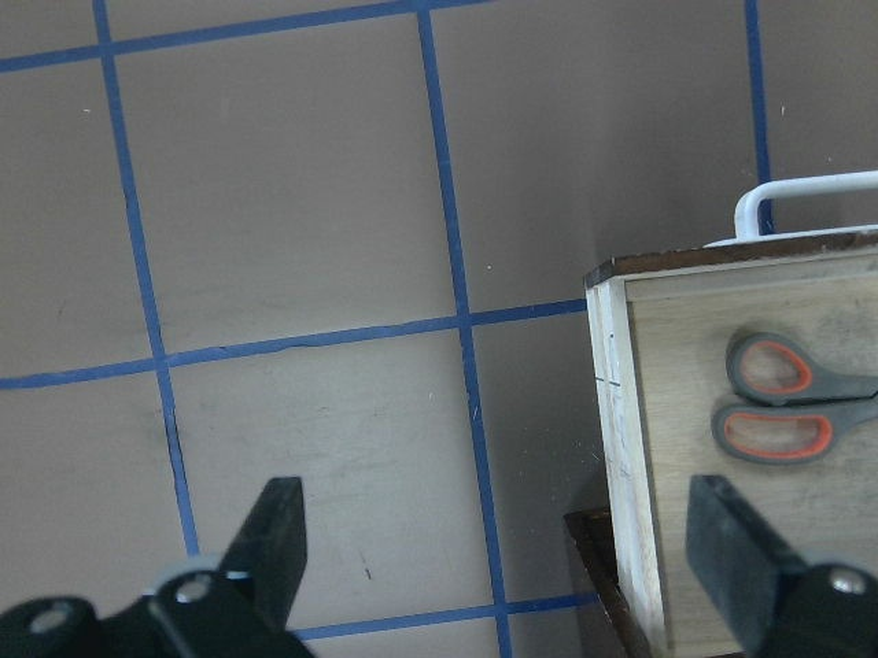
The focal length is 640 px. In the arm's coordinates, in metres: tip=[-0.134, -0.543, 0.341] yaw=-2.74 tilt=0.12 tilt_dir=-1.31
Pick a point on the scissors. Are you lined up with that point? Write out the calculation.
Scissors: pixel (812, 403)
Spot straight below the gripper: (468, 340)
Error right in the image ~ 0.206 m
Error up in the image ~ -0.029 m
Image right, in the arm's axes = (cos(yaw), sin(yaw)) = (cos(-2.74), sin(-2.74)) = (-0.920, -0.391)
Image up, in the arm's axes = (-sin(yaw), cos(yaw)) = (0.391, -0.920)
Move = error right * image right + error up * image up = 0.206 * (-0.920, -0.391) + (-0.029) * (0.391, -0.920) = (-0.201, -0.054) m
Target = tip + move = (-0.134, -0.543) + (-0.201, -0.054) = (-0.335, -0.597) m
Length of the move = sqrt((-0.201)**2 + (-0.054)**2) = 0.208 m
Lined up (within 0.02 m)? 0.208 >= 0.02, so no
